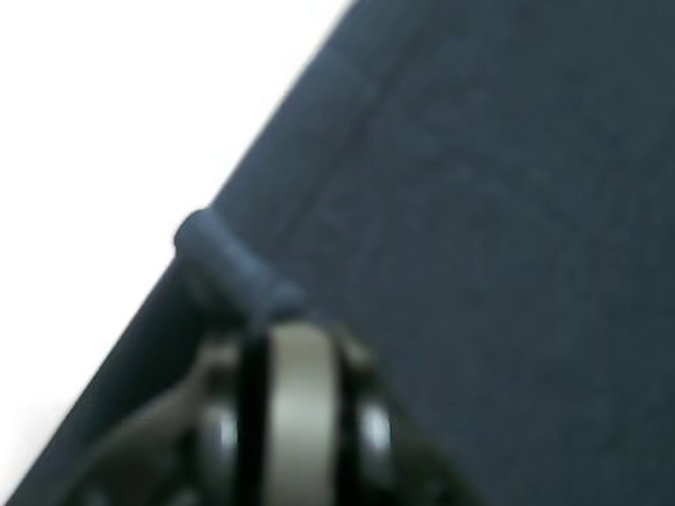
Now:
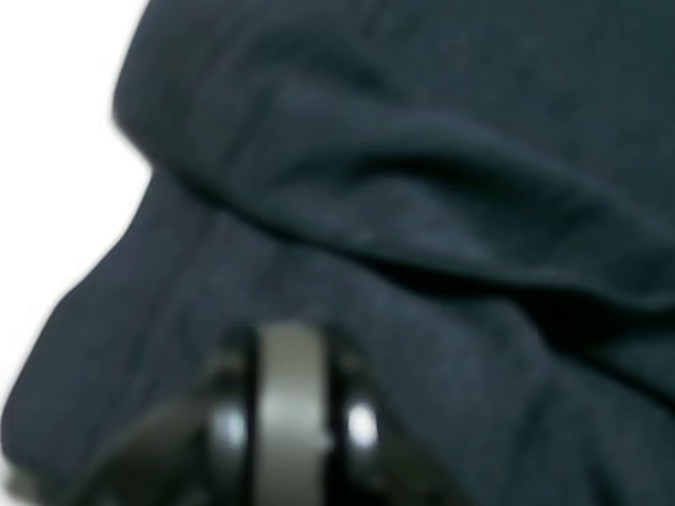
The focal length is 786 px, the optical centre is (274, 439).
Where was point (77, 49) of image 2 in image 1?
out of view
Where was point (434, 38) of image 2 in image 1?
hidden
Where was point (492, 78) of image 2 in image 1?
hidden
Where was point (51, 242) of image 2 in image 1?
out of view
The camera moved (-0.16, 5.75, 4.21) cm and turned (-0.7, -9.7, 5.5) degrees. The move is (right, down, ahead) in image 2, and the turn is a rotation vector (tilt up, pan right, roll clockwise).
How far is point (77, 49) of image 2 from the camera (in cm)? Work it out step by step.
Match in image 1: out of view, so can't triangulate
Estimated depth: about 17.1 cm
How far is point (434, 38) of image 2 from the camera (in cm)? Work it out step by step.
Match in image 1: hidden, so can't triangulate
Estimated depth: about 17.0 cm
